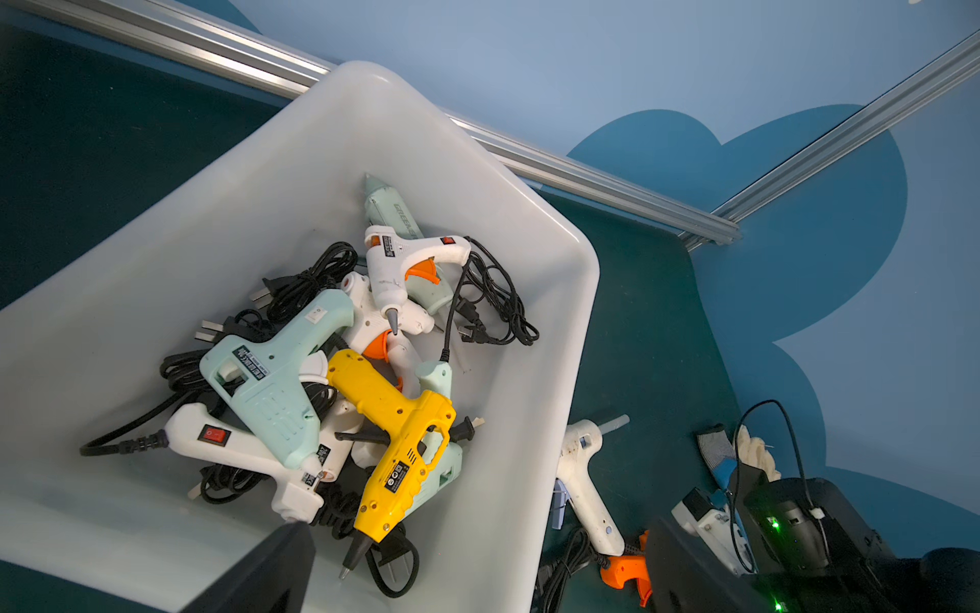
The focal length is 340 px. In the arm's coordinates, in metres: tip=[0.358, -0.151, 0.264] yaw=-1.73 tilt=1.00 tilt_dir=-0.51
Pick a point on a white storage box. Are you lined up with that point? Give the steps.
White storage box: pixel (100, 520)
Where the gripper would land if lowered straight down: (364, 512)
Offset right in the image ≈ -0.125 m
Offset up in the image ≈ -0.001 m
Image right, in the arm's axes = (cos(yaw), sin(yaw)) = (cos(-1.73), sin(-1.73)) = (-0.159, -0.987)
Image up, in the arm's axes = (-sin(yaw), cos(yaw)) = (0.987, -0.159)
Move = offset right · image right + offset up · image up = -0.125 · (-0.159, -0.987) + (-0.001) · (0.987, -0.159) = (0.019, 0.124) m
Goal = tip + move = (0.358, -0.151) + (0.019, 0.124) = (0.377, -0.027) m
Length of the move = √(0.019² + 0.124²) = 0.125 m
Lined up (within 0.02 m)? 0.125 ≥ 0.02, so no
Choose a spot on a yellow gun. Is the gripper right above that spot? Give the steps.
Yellow gun: pixel (406, 418)
Where the gripper would land if lowered straight down: (364, 512)
Offset right in the image ≈ 0.023 m
Offset up in the image ≈ 0.061 m
Image right, in the arm's axes = (cos(yaw), sin(yaw)) = (cos(-1.73), sin(-1.73)) = (-0.159, -0.987)
Image up, in the arm's axes = (-sin(yaw), cos(yaw)) = (0.987, -0.159)
Move = offset right · image right + offset up · image up = 0.023 · (-0.159, -0.987) + 0.061 · (0.987, -0.159) = (0.057, -0.032) m
Goal = tip + move = (0.358, -0.151) + (0.057, -0.032) = (0.415, -0.183) m
Length of the move = √(0.057² + (-0.032)²) = 0.065 m
Lined up (within 0.02 m)? 0.065 ≥ 0.02, so no
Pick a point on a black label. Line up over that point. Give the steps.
Black label: pixel (243, 354)
Where the gripper would land if lowered straight down: (364, 512)
Offset right in the image ≈ -0.093 m
Offset up in the image ≈ 0.092 m
Image right, in the arm's axes = (cos(yaw), sin(yaw)) = (cos(-1.73), sin(-1.73)) = (-0.159, -0.987)
Image up, in the arm's axes = (-sin(yaw), cos(yaw)) = (0.987, -0.159)
Move = offset right · image right + offset up · image up = -0.093 · (-0.159, -0.987) + 0.092 · (0.987, -0.159) = (0.106, 0.077) m
Goal = tip + move = (0.358, -0.151) + (0.106, 0.077) = (0.464, -0.074) m
Length of the move = √(0.106² + 0.077²) = 0.131 m
Already lined up (within 0.02 m)? 0.131 ≥ 0.02, so no
